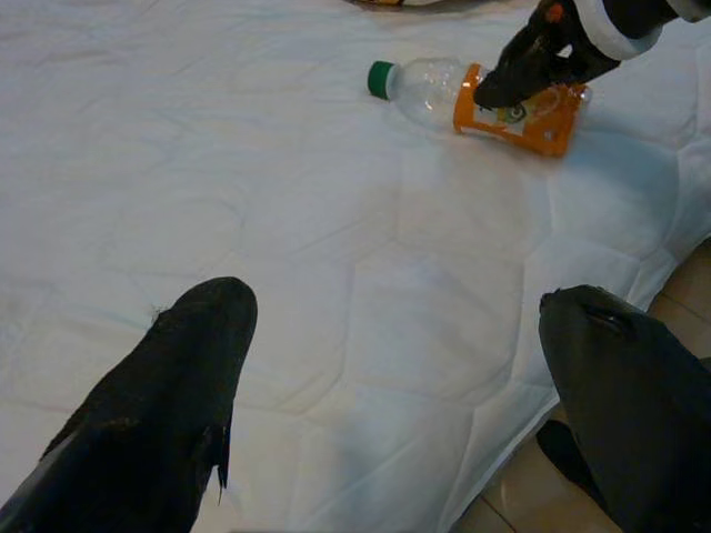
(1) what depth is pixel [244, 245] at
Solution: Roughly 14.2 inches
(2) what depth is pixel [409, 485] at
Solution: Roughly 11.3 inches
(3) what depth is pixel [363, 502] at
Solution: Roughly 10.9 inches
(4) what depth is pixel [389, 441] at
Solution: Roughly 11.4 inches
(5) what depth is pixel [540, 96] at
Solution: Roughly 13.2 inches
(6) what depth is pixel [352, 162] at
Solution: Roughly 15.2 inches
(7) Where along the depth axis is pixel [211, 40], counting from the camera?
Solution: Roughly 20.0 inches
